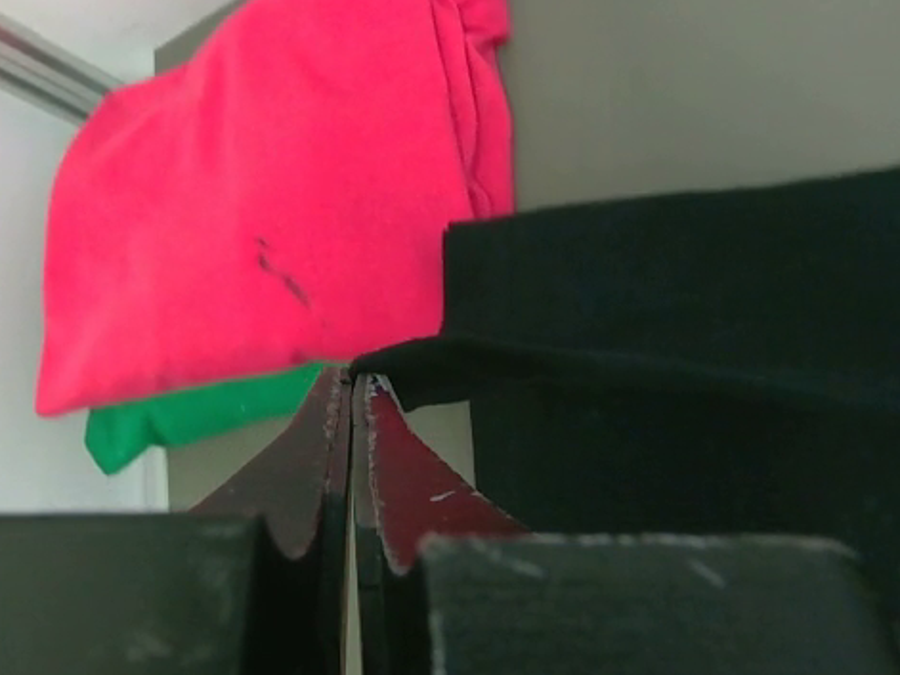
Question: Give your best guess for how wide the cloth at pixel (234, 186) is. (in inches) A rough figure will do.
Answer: 9 inches

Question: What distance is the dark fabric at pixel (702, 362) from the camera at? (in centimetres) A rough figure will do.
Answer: 24 centimetres

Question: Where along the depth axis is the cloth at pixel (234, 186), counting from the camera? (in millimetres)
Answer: 316 millimetres

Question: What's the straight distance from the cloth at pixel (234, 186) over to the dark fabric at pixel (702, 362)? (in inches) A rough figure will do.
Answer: 8 inches

